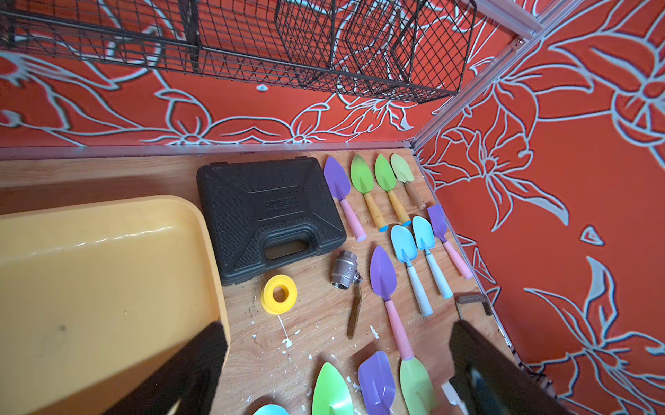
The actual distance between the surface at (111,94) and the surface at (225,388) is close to 432 millimeters.
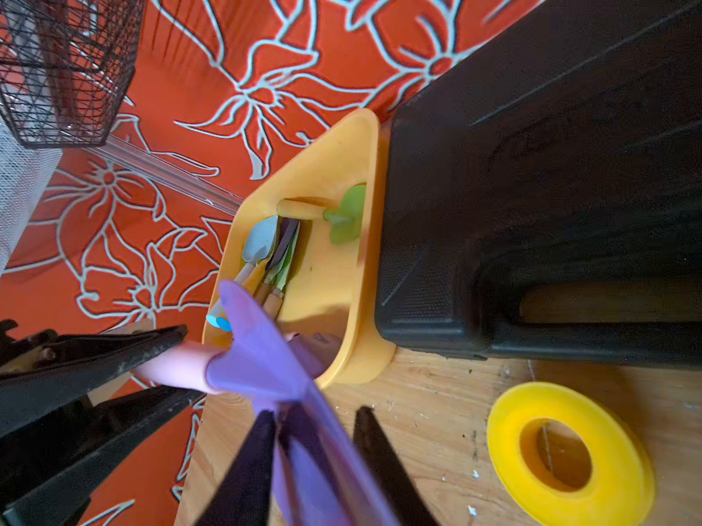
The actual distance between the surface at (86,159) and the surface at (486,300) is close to 694 millimeters.
